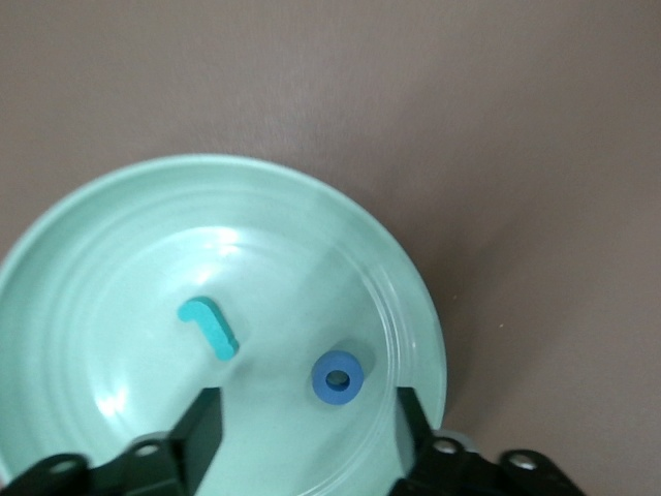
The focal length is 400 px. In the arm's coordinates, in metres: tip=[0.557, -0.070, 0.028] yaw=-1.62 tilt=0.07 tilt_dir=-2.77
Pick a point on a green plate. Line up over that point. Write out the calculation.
Green plate: at (306, 276)
Where the gripper would land: (310, 375)
Gap right in the picture ≈ 0.000 m
Gap up in the picture ≈ 0.048 m
Picture right, in the arm's axes = (cos(yaw), sin(yaw)) = (cos(-1.62), sin(-1.62)) = (-0.049, -0.999)
Picture up, in the arm's axes = (-sin(yaw), cos(yaw)) = (0.999, -0.049)
Move = gap right × picture right + gap up × picture up = 0.000 × (-0.049, -0.999) + 0.048 × (0.999, -0.049) = (0.048, -0.002) m
Goal = tip + move = (0.557, -0.070) + (0.048, -0.002) = (0.605, -0.072) m
Length of the move = √(0.048² + (-0.002)²) = 0.048 m
Lined up before moving (within 0.02 m)? 0.048 ≥ 0.02, so no
